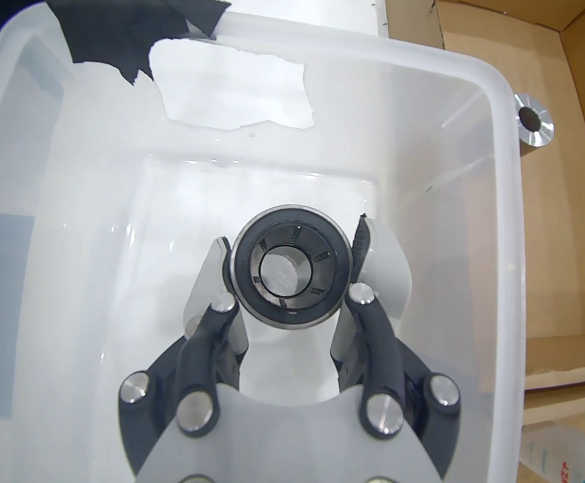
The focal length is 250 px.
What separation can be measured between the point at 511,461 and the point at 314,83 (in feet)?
0.514

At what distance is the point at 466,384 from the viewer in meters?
0.090

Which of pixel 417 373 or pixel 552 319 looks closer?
pixel 417 373

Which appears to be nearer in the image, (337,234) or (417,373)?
(417,373)

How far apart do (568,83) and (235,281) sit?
1.176 ft

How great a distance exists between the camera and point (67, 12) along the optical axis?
0.276ft

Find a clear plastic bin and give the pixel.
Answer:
[504,191]

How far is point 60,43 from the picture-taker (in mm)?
95

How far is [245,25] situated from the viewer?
0.087 metres

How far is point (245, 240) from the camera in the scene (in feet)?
0.358

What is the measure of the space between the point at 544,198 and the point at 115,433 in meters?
0.356

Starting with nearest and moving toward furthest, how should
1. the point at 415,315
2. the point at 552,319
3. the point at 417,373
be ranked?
the point at 417,373 < the point at 415,315 < the point at 552,319

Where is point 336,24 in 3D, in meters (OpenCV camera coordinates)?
(0.037, -0.188, 0.205)

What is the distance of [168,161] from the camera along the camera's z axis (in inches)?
7.01

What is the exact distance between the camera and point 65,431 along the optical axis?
0.484 feet

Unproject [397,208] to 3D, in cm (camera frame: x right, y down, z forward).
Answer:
(6.8, -2.2, 16.2)

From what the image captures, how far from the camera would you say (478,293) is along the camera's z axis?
0.090 meters

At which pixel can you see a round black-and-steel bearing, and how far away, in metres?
(249,266), 0.106 metres

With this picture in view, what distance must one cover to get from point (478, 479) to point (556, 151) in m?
0.262
